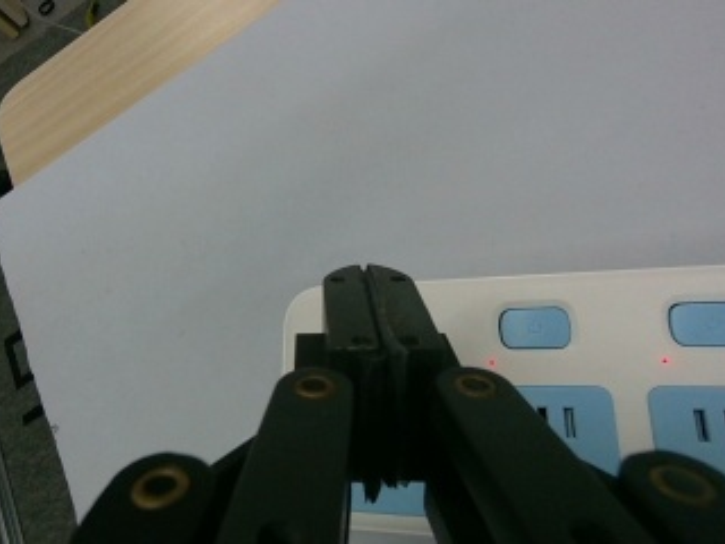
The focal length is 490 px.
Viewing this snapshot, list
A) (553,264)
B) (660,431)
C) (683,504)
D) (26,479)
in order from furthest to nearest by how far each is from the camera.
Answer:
(26,479) > (553,264) > (660,431) > (683,504)

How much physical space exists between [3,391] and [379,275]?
122.3cm

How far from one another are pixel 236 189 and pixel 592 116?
0.464 feet

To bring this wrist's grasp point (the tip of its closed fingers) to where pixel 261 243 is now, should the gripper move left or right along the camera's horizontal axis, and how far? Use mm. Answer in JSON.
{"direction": "left", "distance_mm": 42}

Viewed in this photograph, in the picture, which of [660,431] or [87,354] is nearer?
[660,431]

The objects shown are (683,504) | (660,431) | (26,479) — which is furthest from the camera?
(26,479)

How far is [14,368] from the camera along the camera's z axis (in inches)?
40.31

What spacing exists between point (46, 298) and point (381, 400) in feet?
0.66

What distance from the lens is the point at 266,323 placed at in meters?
0.19

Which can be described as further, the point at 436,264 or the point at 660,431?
the point at 436,264

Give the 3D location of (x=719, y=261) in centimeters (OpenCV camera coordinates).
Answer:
(11.2, -0.3, 16.3)

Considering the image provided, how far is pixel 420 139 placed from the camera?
19.8 cm

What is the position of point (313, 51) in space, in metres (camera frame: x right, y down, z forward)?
(-0.022, -0.100, 0.221)

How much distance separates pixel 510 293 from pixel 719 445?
0.06 metres

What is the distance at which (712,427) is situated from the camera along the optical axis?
125 mm

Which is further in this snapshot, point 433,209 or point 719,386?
point 433,209

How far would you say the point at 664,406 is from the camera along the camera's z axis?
0.13m

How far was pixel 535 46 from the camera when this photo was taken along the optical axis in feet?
0.65

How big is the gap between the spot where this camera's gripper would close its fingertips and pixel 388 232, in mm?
79

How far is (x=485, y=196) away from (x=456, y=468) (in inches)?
5.29

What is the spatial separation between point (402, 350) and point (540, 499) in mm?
33

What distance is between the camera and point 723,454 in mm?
123

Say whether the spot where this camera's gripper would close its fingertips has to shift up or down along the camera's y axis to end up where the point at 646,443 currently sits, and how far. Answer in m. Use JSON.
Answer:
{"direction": "down", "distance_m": 0.035}

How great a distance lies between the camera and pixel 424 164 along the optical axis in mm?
194

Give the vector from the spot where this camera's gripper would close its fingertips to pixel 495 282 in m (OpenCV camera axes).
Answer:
(0.038, -0.005, 0.032)

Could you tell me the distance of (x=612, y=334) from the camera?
13.6 cm

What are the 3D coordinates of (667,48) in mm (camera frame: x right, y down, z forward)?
(110, -81, 187)
